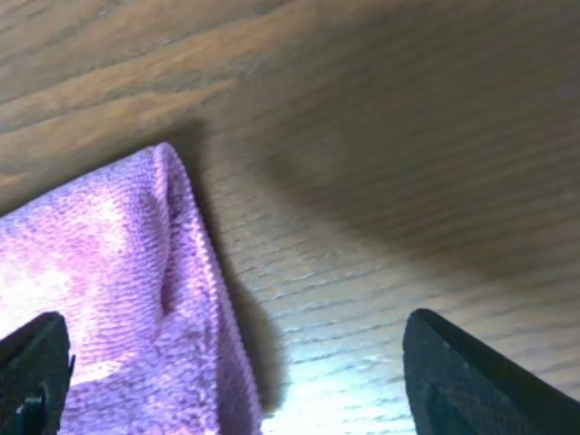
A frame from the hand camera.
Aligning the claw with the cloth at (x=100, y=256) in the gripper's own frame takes 4.7 centimeters left and 2.3 centimeters down.
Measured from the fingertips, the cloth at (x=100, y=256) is 8.3 centimeters away.
